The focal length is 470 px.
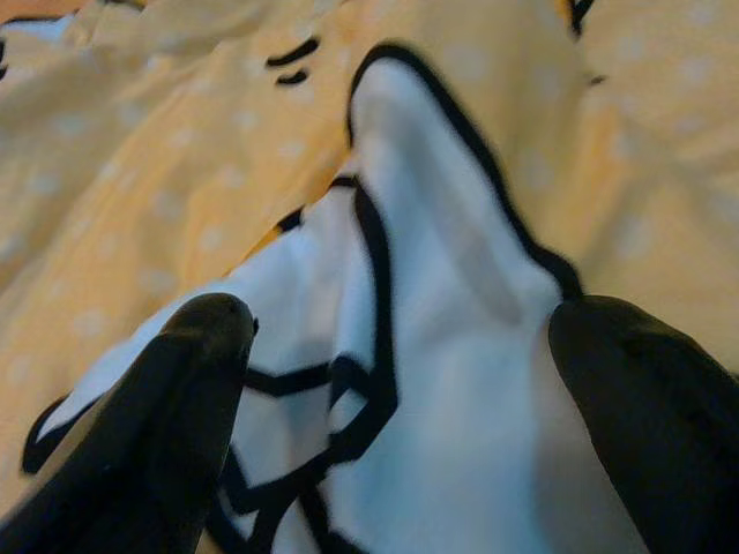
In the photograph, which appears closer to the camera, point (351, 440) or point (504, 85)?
point (351, 440)

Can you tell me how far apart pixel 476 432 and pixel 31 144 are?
0.20 metres

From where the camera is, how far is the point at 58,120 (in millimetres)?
197

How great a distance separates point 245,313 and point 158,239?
0.294 feet

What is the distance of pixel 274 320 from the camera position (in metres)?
0.13

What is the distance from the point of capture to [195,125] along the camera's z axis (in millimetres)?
200

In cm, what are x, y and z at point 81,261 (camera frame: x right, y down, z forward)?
(-10.4, -0.5, 16.9)

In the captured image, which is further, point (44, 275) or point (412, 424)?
point (44, 275)

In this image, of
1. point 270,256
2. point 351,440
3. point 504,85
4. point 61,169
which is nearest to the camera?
point 351,440

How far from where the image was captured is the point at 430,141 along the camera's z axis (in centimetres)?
10.9

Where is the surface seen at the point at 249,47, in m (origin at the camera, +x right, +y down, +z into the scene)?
(-0.059, -0.113, 0.232)

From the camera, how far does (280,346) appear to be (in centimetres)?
12.6

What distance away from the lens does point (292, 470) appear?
109mm

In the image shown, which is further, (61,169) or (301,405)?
(61,169)

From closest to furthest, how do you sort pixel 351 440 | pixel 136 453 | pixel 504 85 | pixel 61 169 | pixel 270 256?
pixel 136 453, pixel 351 440, pixel 504 85, pixel 270 256, pixel 61 169

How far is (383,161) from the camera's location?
10.7 centimetres

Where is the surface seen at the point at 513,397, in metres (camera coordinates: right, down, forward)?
(0.031, 0.026, 0.100)

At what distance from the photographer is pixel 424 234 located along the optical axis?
109mm

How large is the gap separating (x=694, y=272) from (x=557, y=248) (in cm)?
3.7

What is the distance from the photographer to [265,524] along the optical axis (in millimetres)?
106

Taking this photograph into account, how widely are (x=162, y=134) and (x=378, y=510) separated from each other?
178 mm

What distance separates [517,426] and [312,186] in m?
0.10

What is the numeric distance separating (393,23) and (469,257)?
6.0 centimetres
